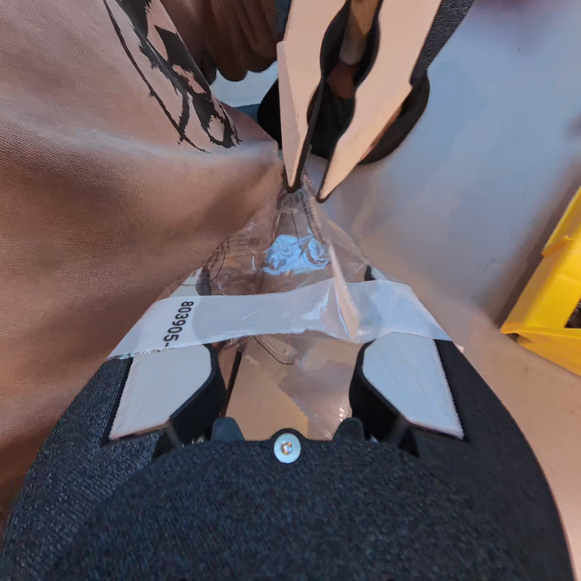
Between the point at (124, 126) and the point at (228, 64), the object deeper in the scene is the point at (228, 64).
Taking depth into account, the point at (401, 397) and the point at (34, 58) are 21.1 centimetres apart.
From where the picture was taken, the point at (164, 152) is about 16.2 centimetres away.
